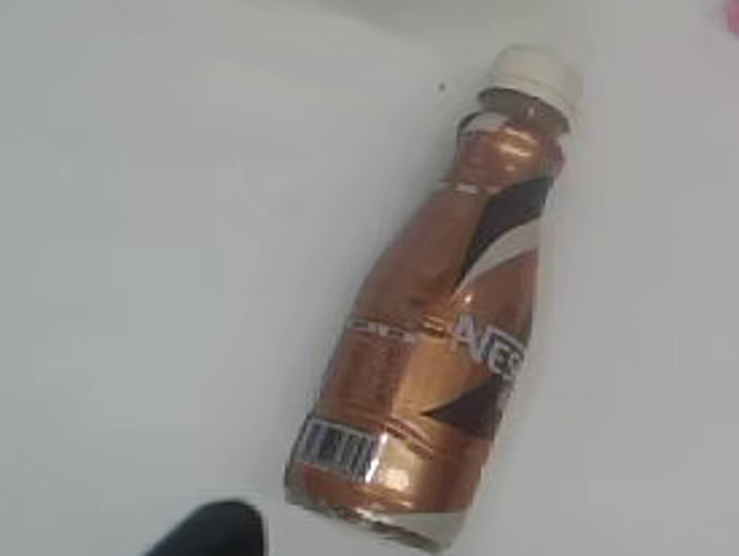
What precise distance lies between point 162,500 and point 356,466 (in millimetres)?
85

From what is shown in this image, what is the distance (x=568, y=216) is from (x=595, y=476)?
0.304ft

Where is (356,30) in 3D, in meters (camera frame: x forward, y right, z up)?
(0.480, -0.005, 0.089)

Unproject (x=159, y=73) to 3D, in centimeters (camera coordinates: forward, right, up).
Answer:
(47.7, -7.2, 7.1)

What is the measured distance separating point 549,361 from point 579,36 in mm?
121

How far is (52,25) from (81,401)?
0.131 m

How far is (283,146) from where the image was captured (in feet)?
1.550

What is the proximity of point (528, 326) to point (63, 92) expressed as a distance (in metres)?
0.182

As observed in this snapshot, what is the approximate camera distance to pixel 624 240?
0.468 metres

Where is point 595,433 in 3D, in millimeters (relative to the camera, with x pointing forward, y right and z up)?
(456, 78, -55)

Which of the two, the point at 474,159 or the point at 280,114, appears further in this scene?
the point at 280,114

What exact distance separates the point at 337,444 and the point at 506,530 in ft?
0.271

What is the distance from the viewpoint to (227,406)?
457 mm

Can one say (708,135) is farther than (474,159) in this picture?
Yes

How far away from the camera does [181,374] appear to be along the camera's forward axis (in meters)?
0.459

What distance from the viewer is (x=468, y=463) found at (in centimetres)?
40.6

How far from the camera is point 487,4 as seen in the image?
0.482 meters

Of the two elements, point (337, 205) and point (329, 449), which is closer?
point (329, 449)

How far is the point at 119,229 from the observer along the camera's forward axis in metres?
0.467

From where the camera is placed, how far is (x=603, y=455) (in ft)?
1.491

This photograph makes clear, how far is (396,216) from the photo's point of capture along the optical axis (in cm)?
46.8
